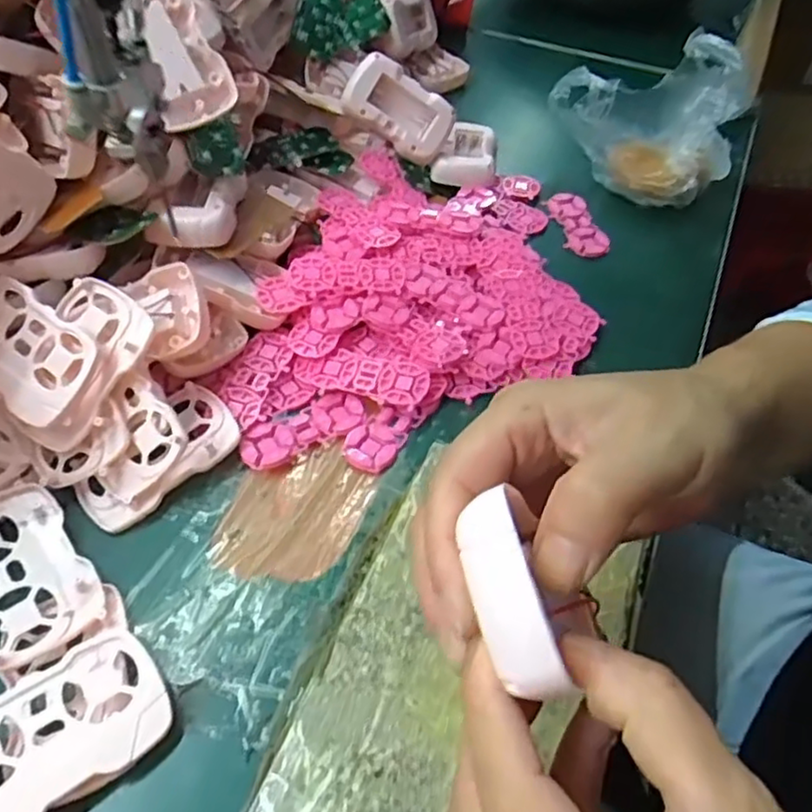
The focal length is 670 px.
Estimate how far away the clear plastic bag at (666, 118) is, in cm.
56.8
